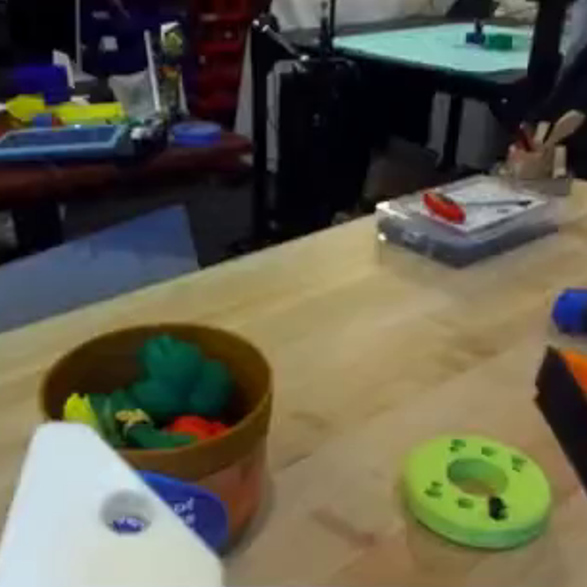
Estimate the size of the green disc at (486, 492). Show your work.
Real size ≈ 8.7 cm
Edges: (403, 492), (549, 492)
Size in the image = 549 − 403 = 146 px
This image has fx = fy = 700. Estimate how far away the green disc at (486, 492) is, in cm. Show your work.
Distance from the camera = focal length × real size ÷ size in the image = 700 × 8.7 ÷ 146 = 41.7 cm
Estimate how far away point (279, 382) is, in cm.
58.0
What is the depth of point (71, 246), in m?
1.710
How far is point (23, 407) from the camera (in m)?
0.563
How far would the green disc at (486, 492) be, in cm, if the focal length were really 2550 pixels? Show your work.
Distance from the camera = focal length × real size ÷ size in the image = 2550 × 8.7 ÷ 146 = 152.0 cm
